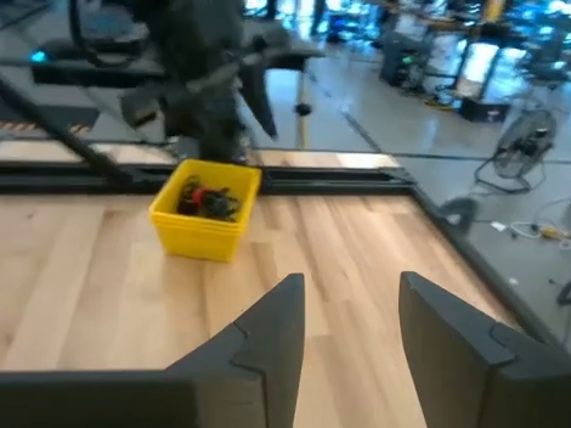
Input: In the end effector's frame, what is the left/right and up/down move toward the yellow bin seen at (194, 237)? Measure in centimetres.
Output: Left by 16.5 cm; down by 13.6 cm.
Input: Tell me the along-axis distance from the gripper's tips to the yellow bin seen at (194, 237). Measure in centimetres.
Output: Approx. 35.6 cm.
